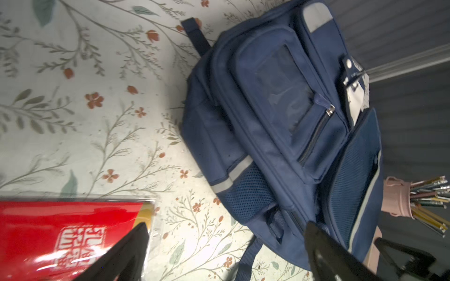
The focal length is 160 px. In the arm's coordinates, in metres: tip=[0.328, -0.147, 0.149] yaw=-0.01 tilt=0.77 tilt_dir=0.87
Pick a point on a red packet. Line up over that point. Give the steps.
Red packet: pixel (57, 236)
Spot straight below the gripper: (168, 191)
Offset right in the picture: about -0.101 m
Offset up in the picture: about -0.027 m
Picture right, in the arm's axes = (cos(yaw), sin(yaw)) = (cos(-0.01), sin(-0.01)) = (1.000, -0.010)
Picture up, in the arm's axes = (-sin(yaw), cos(yaw)) = (0.010, 1.000)
Move = offset right * picture right + offset up * picture up = -0.101 * (1.000, -0.010) + (-0.027) * (0.010, 1.000) = (-0.101, -0.026) m
Goal = tip + move = (0.328, -0.147) + (-0.101, -0.026) = (0.227, -0.173) m
Distance to move = sqrt((-0.101)^2 + (-0.026)^2) = 0.104 m
Already lined up (within 0.02 m)? 0.104 >= 0.02, so no
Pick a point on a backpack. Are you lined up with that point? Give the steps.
Backpack: pixel (286, 153)
Spot straight below the gripper: (168, 191)
Offset right in the picture: about 0.097 m
Offset up in the picture: about 0.045 m
Picture right, in the arm's axes = (cos(yaw), sin(yaw)) = (cos(-0.01), sin(-0.01)) = (1.000, -0.010)
Picture up, in the arm's axes = (-sin(yaw), cos(yaw)) = (0.010, 1.000)
Move = offset right * picture right + offset up * picture up = 0.097 * (1.000, -0.010) + 0.045 * (0.010, 1.000) = (0.097, 0.044) m
Goal = tip + move = (0.328, -0.147) + (0.097, 0.044) = (0.425, -0.103) m
Distance to move = sqrt(0.097^2 + 0.044^2) = 0.107 m
Lined up (within 0.02 m)? 0.107 >= 0.02, so no
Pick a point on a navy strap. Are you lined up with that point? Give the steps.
Navy strap: pixel (199, 41)
Spot straight below the gripper: (168, 191)
Offset right in the picture: about 0.036 m
Offset up in the picture: about 0.205 m
Picture right, in the arm's axes = (cos(yaw), sin(yaw)) = (cos(-0.01), sin(-0.01)) = (1.000, -0.010)
Picture up, in the arm's axes = (-sin(yaw), cos(yaw)) = (0.010, 1.000)
Move = offset right * picture right + offset up * picture up = 0.036 * (1.000, -0.010) + 0.205 * (0.010, 1.000) = (0.038, 0.205) m
Goal = tip + move = (0.328, -0.147) + (0.038, 0.205) = (0.366, 0.058) m
Distance to move = sqrt(0.038^2 + 0.205^2) = 0.208 m
Lined up (within 0.02 m)? 0.208 >= 0.02, so no
